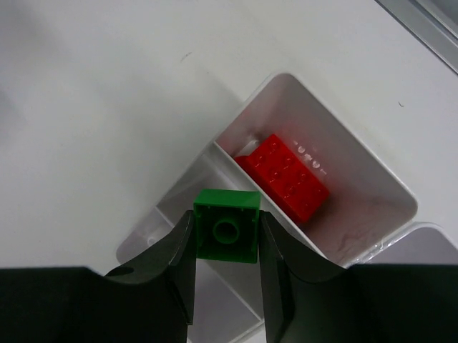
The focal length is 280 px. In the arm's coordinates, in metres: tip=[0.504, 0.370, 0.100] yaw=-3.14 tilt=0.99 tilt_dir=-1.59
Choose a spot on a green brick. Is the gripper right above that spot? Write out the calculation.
Green brick: at (226, 214)
Going straight down, the gripper lands at: (228, 215)
Gap right in the picture ~ -0.001 m
Gap up in the picture ~ 0.000 m
Picture right, in the arm's axes = (cos(yaw), sin(yaw)) = (cos(-3.14), sin(-3.14)) = (-1.000, -0.002)
Picture up, in the arm's axes = (-sin(yaw), cos(yaw)) = (0.002, -1.000)
Move = gap right * picture right + gap up * picture up = -0.001 * (-1.000, -0.002) + 0.000 * (0.002, -1.000) = (0.001, 0.000) m
Target = tip + move = (0.504, 0.370) + (0.001, 0.000) = (0.505, 0.370) m
Distance to move = sqrt(0.001**2 + 0.000**2) = 0.001 m
Lined up (within 0.02 m)? 0.001 < 0.02, so yes
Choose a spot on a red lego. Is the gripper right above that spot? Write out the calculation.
Red lego: at (273, 164)
Going straight down, the gripper lands at: (228, 215)
Gap right in the picture ~ 0.034 m
Gap up in the picture ~ 0.036 m
Picture right, in the arm's axes = (cos(yaw), sin(yaw)) = (cos(-3.14), sin(-3.14)) = (-1.000, -0.002)
Picture up, in the arm's axes = (-sin(yaw), cos(yaw)) = (0.002, -1.000)
Move = gap right * picture right + gap up * picture up = 0.034 * (-1.000, -0.002) + 0.036 * (0.002, -1.000) = (-0.034, -0.036) m
Target = tip + move = (0.504, 0.370) + (-0.034, -0.036) = (0.470, 0.334) m
Distance to move = sqrt((-0.034)**2 + (-0.036)**2) = 0.050 m
Lined up (within 0.02 m)? 0.050 >= 0.02, so no
